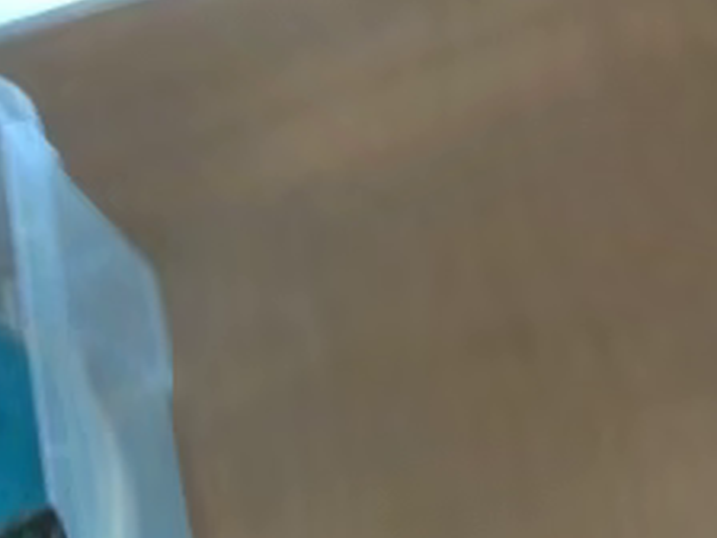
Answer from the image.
**How far away from the viewer does the spot at pixel column 574, row 212 sit?
Options: 476 mm | 226 mm**
476 mm

**Let me know whether the spot at pixel column 545, row 222 is farther from the camera than 400 mm.
Options: Yes | No**
Yes

**what is distance between the spot at pixel column 545, row 222 and the spot at pixel column 529, row 81
Options: 45 mm | 77 mm | 221 mm | 130 mm**
77 mm

**Calculate the distance from the spot at pixel column 20, row 497 to the spot at pixel column 376, row 325.
Options: 158 mm | 81 mm | 42 mm**
158 mm

**Tell me the distance from the camera to the spot at pixel column 529, row 81.
Options: 507 mm | 789 mm**
507 mm

